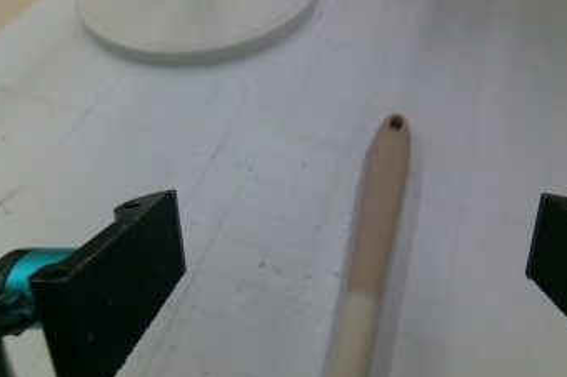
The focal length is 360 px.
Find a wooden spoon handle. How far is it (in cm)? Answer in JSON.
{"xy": [387, 155], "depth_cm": 20.8}
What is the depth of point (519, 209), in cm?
20.7
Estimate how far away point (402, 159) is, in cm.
21.0
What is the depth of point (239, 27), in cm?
27.9
